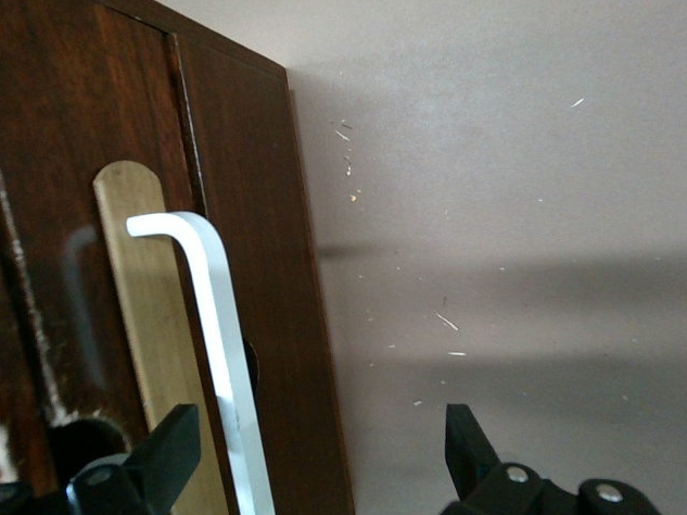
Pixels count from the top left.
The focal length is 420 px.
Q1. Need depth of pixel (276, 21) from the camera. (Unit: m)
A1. 0.283m, roughly.

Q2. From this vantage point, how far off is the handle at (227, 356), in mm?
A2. 152mm from the camera.

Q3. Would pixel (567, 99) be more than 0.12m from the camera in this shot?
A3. Yep.

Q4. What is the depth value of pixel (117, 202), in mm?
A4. It's 146mm away.

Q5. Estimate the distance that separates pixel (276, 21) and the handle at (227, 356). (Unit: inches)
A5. About 9.2in apart.

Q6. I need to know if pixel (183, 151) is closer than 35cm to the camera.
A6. Yep.

